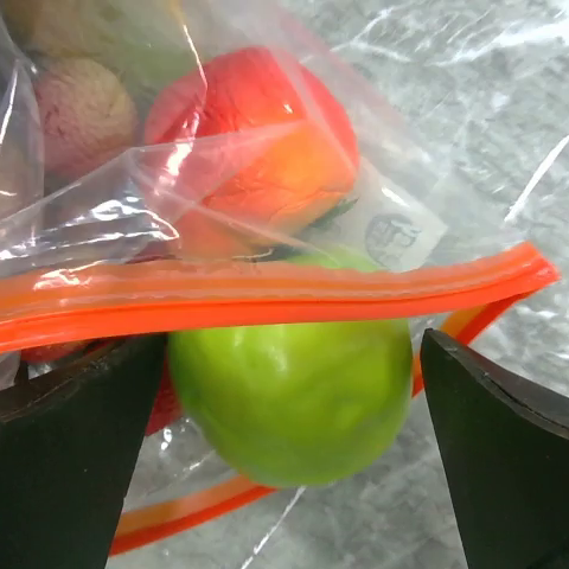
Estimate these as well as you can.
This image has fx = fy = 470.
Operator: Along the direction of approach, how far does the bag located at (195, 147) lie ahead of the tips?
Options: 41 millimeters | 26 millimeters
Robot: 41 millimeters
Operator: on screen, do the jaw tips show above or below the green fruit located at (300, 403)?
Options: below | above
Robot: above
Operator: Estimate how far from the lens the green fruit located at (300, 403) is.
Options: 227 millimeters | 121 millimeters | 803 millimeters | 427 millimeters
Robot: 121 millimeters
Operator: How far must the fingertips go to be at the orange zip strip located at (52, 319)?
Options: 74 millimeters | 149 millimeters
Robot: 74 millimeters
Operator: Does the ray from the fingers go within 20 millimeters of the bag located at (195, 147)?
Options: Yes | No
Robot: No
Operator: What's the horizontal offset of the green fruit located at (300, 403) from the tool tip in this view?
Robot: right 4 millimeters
